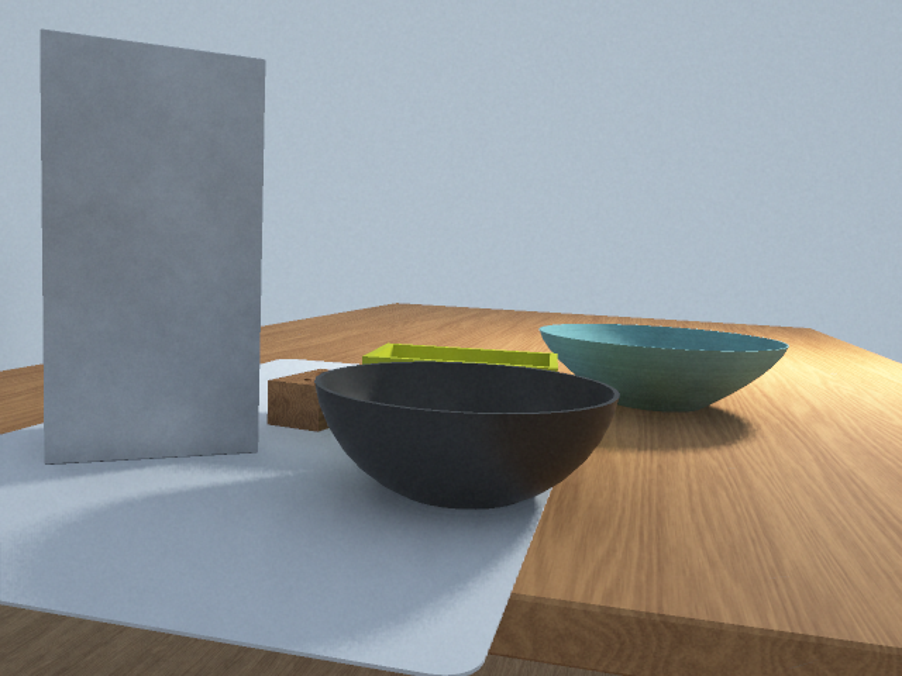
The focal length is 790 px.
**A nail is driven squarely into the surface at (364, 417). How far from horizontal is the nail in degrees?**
14

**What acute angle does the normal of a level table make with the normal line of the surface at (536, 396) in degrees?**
67

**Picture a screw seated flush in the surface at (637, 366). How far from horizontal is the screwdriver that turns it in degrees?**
41

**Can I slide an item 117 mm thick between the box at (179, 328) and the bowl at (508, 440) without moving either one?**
no

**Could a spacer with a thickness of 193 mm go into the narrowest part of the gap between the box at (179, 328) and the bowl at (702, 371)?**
yes

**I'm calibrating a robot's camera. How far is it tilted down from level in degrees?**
6

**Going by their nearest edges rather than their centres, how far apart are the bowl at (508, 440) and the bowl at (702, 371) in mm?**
165

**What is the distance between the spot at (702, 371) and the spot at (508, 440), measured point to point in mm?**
346

